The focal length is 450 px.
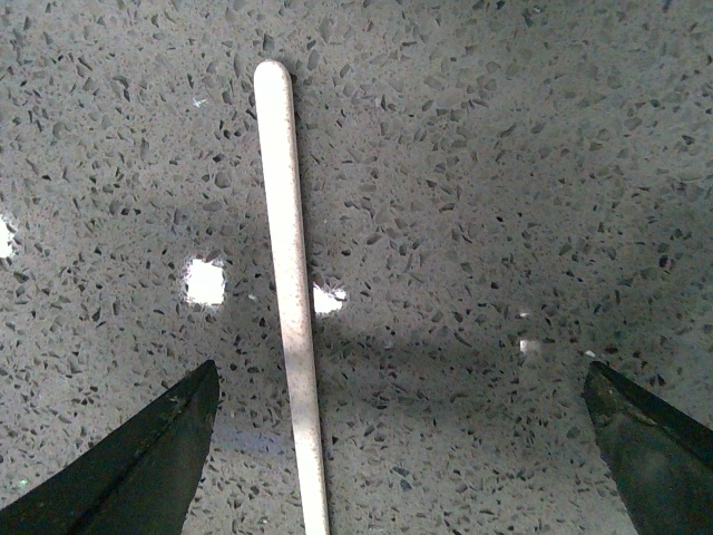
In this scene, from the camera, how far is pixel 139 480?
0.068 m

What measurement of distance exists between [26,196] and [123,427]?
67mm

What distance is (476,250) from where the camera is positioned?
0.101 m

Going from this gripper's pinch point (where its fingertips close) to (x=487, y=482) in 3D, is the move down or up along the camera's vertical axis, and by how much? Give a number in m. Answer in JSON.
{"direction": "down", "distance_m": 0.032}

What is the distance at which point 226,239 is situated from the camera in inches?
4.09

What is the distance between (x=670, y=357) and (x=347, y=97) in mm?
95

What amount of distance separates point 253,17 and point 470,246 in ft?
0.223

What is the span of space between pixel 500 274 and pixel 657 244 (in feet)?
0.115

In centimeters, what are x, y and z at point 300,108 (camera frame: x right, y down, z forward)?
(-1.2, -3.6, 9.6)

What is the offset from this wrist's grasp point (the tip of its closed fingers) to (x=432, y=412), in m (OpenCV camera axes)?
(0.011, 0.013, 0.011)

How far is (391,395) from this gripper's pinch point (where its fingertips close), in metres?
0.013

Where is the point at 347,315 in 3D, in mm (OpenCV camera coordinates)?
(-2, 10, 106)

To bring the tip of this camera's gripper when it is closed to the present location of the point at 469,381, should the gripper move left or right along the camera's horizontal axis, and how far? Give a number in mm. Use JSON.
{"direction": "right", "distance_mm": 20}

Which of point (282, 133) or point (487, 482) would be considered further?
point (487, 482)

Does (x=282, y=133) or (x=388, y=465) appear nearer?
(x=282, y=133)

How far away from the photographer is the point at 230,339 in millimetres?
110

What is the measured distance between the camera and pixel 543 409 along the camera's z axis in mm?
109

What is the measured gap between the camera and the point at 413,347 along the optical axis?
0.107 m

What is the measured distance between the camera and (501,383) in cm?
10.8

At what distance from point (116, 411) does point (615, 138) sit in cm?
13.8

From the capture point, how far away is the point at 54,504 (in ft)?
0.195

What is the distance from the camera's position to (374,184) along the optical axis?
0.099m

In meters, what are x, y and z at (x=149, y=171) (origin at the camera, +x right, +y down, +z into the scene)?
(-0.048, -0.023, 0.102)

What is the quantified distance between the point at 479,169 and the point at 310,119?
3.9 centimetres
